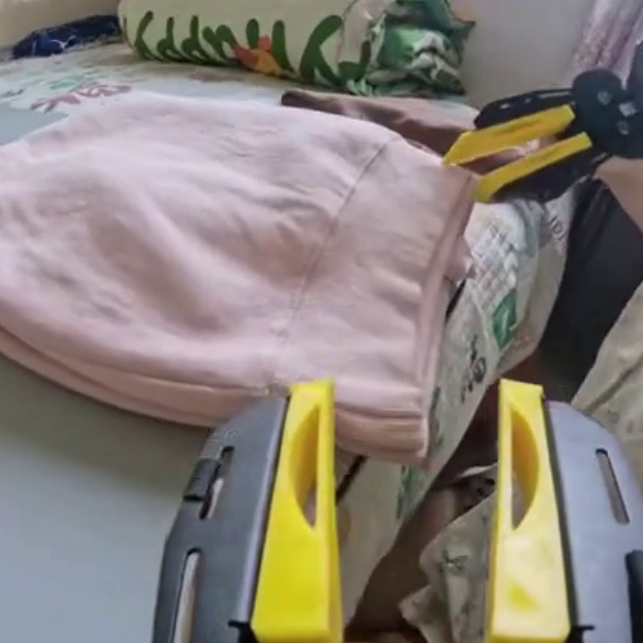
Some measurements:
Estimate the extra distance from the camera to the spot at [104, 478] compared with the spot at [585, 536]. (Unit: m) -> 0.129 meters
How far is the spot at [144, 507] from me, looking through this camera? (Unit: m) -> 0.183 meters
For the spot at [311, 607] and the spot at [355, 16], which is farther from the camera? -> The spot at [355, 16]
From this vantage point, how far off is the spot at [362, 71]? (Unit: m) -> 0.949 meters
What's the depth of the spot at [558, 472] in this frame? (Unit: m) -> 0.076 meters
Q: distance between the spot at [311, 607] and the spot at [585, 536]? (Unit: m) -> 0.051 meters
